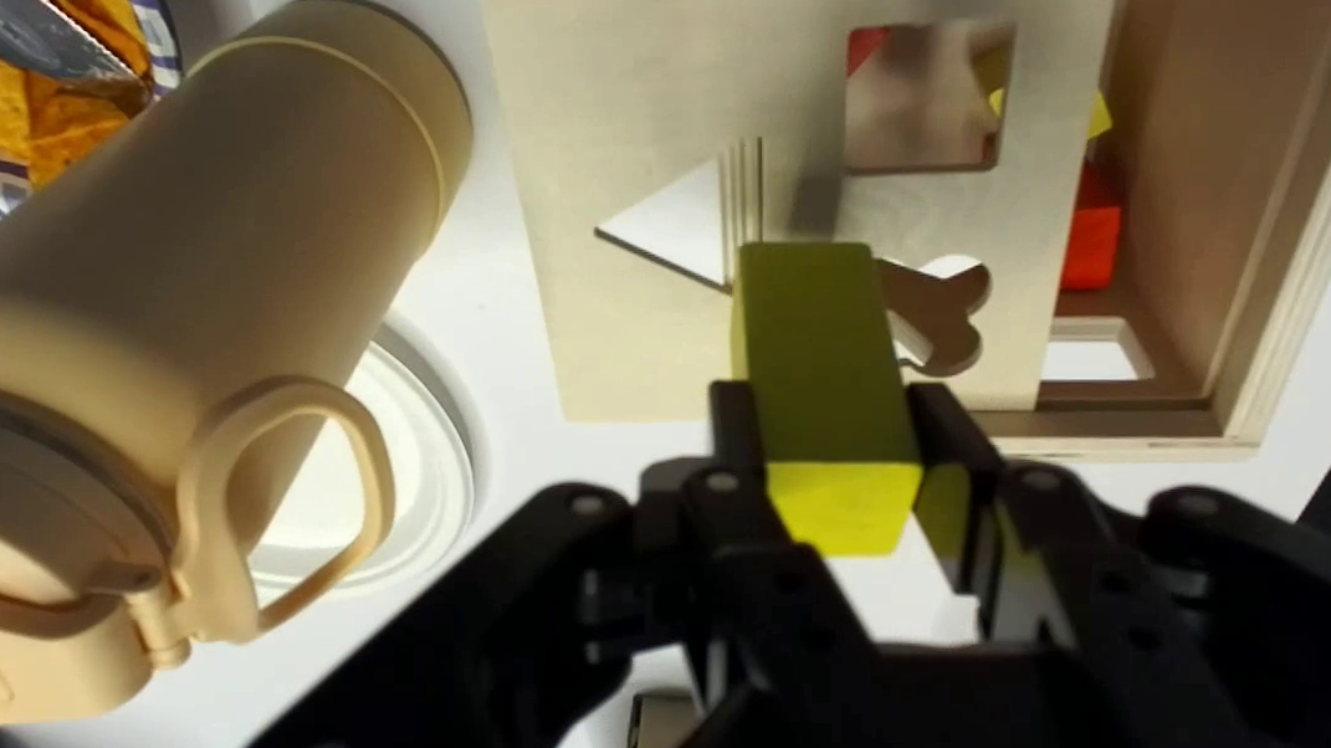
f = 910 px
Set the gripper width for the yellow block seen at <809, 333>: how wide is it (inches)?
Approximately 1.0 inches.

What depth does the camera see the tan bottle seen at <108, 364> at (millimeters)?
Approximately 179 millimeters.

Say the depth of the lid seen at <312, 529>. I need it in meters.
Approximately 0.516 meters.

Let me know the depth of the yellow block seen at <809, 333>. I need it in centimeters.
Approximately 16.9 centimeters.

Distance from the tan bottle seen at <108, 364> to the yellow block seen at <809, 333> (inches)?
Approximately 5.4 inches.

